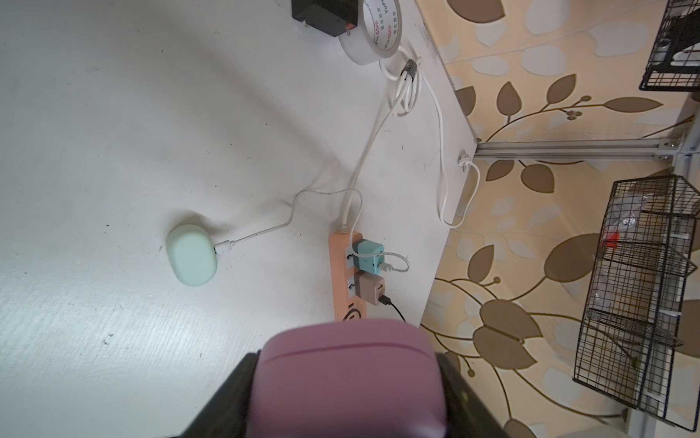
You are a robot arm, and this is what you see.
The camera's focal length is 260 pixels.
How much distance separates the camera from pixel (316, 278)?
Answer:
approx. 41.1 centimeters
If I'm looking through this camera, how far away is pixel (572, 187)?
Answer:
approx. 67.7 centimeters
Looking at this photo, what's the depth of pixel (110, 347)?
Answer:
approx. 24.0 centimeters
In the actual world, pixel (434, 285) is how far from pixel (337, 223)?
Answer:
approx. 49.4 centimeters
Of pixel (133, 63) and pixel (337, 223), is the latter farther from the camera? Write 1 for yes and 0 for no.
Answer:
1
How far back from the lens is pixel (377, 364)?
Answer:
approx. 6.9 centimeters
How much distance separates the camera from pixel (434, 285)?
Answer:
approx. 79.4 centimeters
